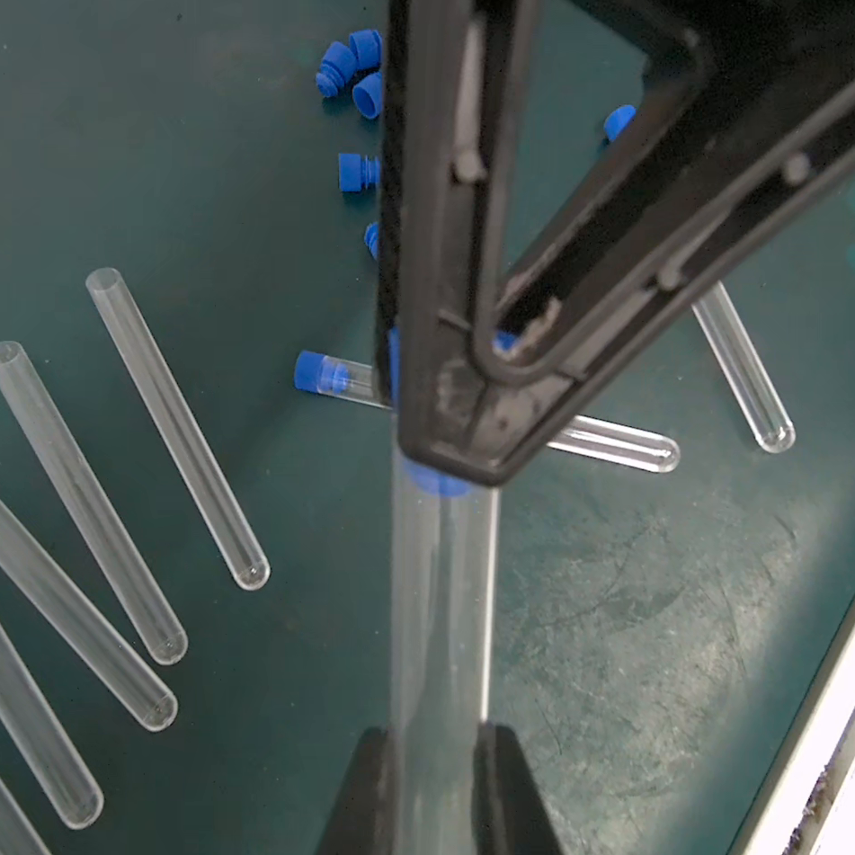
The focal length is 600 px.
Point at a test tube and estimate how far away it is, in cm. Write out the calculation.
Position in the image: (116, 307)
Edge pixels: (97, 269), (260, 587)
Apparent size = √((260 - 97)² + (587 - 269)²) = 357 px
Actual size ≈ 15.6 cm
Distance from the camera = focal length × actual size / apparent size = 600 × 15.6 / 357 = 26.2 cm
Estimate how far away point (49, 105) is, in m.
0.301
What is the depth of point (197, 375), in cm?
26.1
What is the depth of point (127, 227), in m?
0.281
